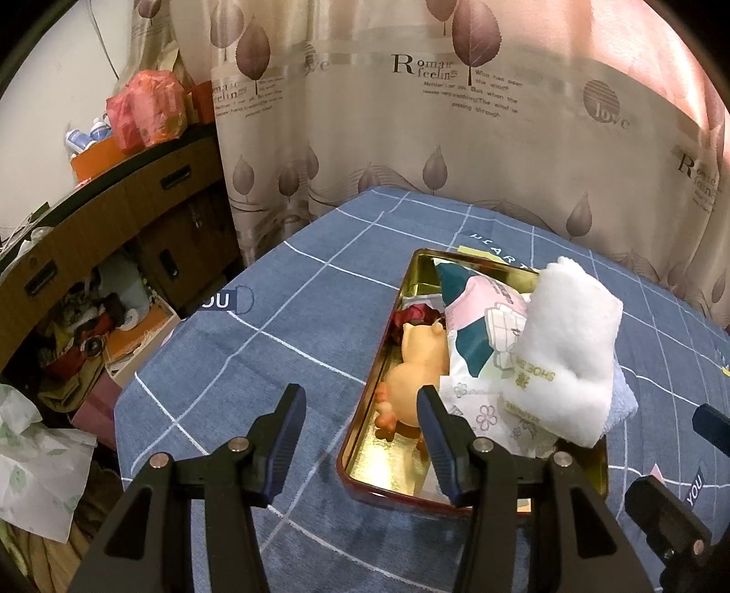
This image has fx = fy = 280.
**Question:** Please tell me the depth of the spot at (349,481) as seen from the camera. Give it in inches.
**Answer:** Approximately 5.0 inches.

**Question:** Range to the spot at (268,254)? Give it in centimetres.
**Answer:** The depth is 34.3 centimetres.

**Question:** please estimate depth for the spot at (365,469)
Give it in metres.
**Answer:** I'd say 0.170 metres.

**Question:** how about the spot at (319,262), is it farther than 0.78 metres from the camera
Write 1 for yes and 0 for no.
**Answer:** 0

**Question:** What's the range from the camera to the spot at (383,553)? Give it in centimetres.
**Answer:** It's about 12.7 centimetres away.

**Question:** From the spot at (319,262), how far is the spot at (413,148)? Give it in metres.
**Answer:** approx 0.310 metres

